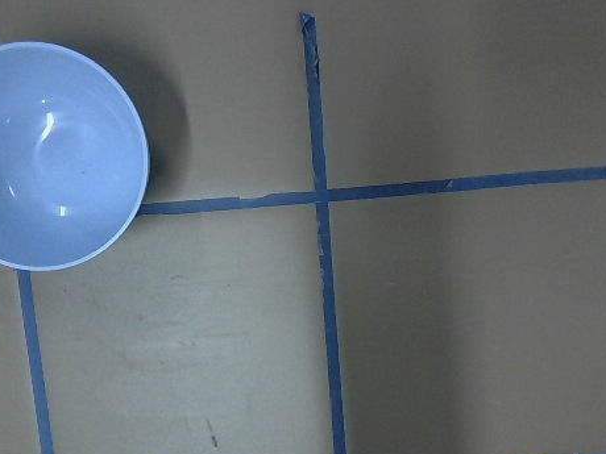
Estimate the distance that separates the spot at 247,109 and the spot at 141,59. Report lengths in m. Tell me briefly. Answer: Straight line: 0.087 m.
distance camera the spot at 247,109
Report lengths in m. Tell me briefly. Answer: 0.469 m from the camera.
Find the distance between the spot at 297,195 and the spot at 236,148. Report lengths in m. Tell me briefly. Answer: About 0.059 m, straight-line.
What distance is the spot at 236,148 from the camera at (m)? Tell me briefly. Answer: Close to 0.472 m.
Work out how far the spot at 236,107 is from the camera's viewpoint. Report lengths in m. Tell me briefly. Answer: Somewhere near 0.469 m.
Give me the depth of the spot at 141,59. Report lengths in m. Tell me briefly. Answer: It's roughly 0.465 m from the lens.
